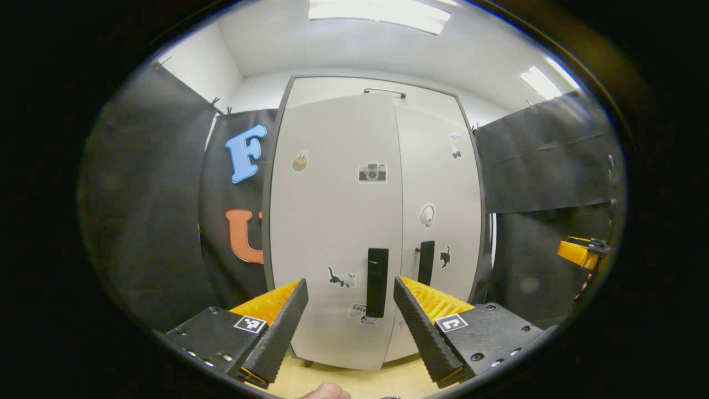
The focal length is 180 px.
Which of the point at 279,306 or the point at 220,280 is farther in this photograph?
the point at 220,280

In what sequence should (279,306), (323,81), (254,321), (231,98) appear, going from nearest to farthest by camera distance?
(254,321) < (279,306) < (323,81) < (231,98)

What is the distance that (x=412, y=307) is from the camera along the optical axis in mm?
93

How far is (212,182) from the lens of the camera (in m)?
0.735

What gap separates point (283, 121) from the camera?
34.8cm

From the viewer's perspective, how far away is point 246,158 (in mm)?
793

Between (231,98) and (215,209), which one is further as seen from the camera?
(231,98)

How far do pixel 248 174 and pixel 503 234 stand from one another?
5.452 feet

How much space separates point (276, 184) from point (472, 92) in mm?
2548

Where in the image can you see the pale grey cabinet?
[343,94]

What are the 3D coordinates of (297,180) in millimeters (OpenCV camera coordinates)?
(-108, -50, 328)

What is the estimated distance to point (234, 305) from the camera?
724 millimetres

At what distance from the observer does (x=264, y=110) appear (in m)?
0.814

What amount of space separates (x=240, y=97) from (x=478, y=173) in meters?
1.913

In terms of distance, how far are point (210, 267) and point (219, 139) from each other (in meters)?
0.834

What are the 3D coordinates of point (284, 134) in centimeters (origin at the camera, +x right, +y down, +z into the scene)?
(-15.2, -17.1, 34.2)

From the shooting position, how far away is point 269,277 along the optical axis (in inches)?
12.59

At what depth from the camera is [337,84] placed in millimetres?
407
